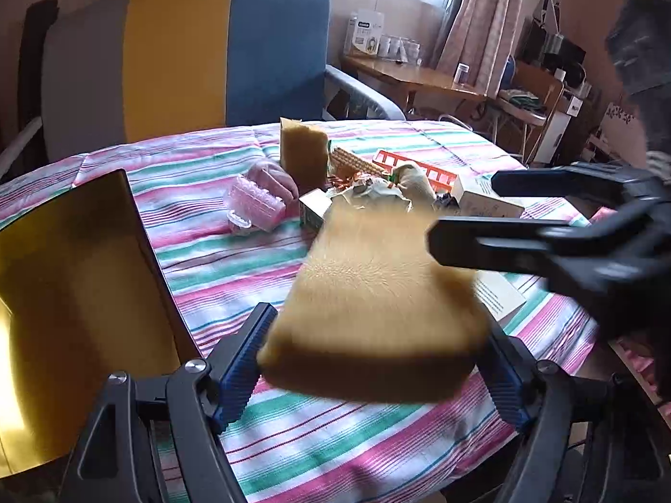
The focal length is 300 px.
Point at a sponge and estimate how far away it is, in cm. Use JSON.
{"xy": [303, 144], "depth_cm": 35.8}
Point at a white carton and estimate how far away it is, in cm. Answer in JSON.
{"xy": [474, 194], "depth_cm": 36.5}
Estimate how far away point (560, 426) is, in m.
0.045
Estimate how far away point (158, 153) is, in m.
0.369
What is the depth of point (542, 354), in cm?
24.4
